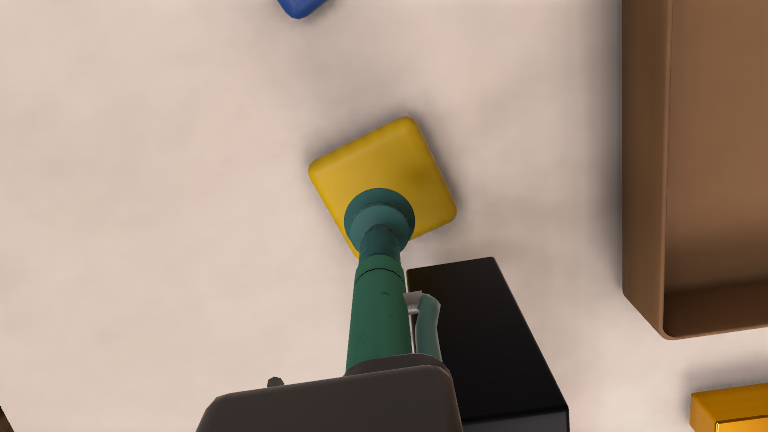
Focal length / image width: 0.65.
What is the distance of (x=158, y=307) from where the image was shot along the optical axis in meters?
0.33

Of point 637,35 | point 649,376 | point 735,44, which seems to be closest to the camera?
point 637,35

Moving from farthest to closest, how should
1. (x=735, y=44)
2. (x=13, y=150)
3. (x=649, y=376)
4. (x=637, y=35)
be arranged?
(x=649, y=376), (x=13, y=150), (x=735, y=44), (x=637, y=35)

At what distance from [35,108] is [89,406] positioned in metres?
0.21

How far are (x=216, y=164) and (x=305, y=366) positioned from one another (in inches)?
5.96

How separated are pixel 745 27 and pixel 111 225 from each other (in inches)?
15.05

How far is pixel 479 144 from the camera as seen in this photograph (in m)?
0.30

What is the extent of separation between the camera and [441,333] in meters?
0.22

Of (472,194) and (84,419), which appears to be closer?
(472,194)

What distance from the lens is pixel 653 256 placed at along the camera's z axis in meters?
0.27

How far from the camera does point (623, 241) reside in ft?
1.02

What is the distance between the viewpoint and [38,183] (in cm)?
30.2

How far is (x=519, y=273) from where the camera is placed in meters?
0.33

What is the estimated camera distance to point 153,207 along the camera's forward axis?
1.010 feet

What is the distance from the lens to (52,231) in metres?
0.31

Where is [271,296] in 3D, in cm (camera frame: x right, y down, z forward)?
(-7.4, 5.3, 33.0)

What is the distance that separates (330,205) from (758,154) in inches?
9.98

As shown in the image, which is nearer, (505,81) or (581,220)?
(505,81)

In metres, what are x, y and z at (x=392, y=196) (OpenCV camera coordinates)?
(0.004, -0.009, 0.225)

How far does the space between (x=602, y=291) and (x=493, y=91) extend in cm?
15.2

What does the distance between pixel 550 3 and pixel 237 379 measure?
1.019 feet

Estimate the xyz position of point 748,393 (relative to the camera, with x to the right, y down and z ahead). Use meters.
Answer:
(0.253, 0.123, 0.349)
